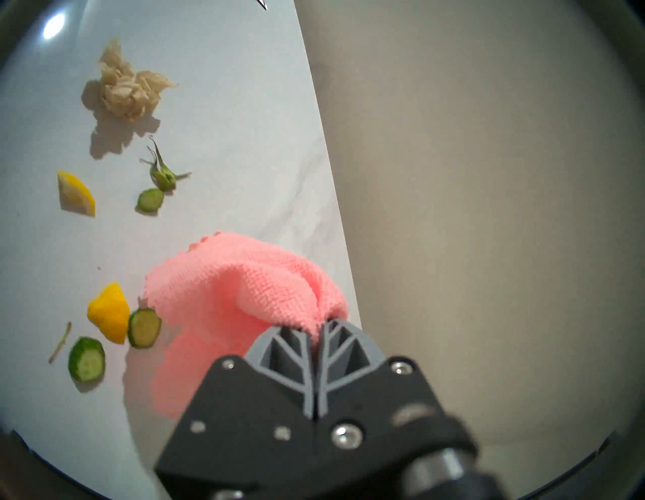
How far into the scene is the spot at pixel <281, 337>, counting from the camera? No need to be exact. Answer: around 93 millimetres
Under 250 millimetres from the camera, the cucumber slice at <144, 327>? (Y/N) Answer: Y
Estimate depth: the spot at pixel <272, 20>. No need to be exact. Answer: around 496 millimetres
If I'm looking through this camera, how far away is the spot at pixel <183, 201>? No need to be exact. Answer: around 230 millimetres
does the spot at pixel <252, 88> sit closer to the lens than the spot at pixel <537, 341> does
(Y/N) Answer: Y
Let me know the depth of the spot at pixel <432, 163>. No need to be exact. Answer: around 766 millimetres
